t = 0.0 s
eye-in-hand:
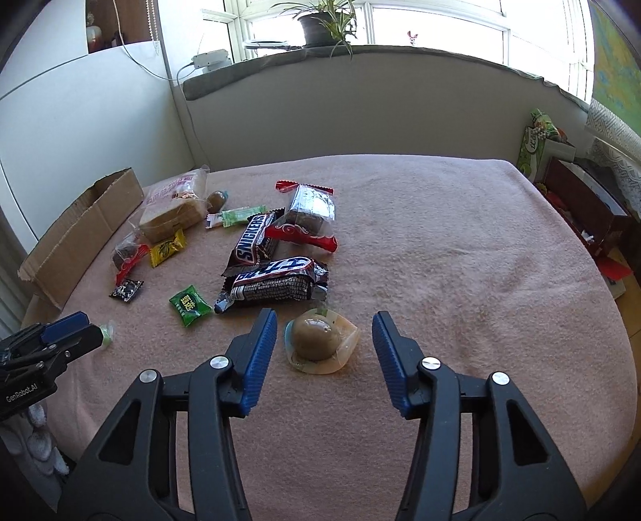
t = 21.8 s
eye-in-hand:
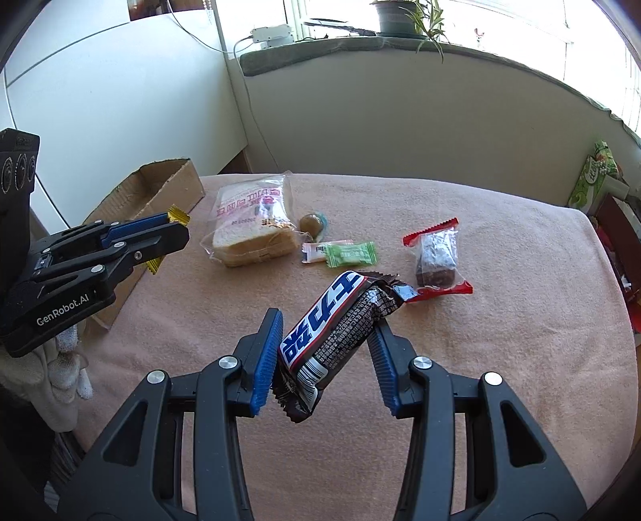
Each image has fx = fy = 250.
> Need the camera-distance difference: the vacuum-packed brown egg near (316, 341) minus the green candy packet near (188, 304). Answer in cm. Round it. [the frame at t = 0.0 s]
-4 centimetres
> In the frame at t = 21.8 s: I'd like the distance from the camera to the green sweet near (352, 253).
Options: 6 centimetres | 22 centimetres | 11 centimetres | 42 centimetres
22 centimetres
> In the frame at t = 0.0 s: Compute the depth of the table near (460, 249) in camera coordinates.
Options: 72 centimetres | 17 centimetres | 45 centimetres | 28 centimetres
17 centimetres
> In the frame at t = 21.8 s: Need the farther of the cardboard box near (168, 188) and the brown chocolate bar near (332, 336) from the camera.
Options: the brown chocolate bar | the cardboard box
the cardboard box
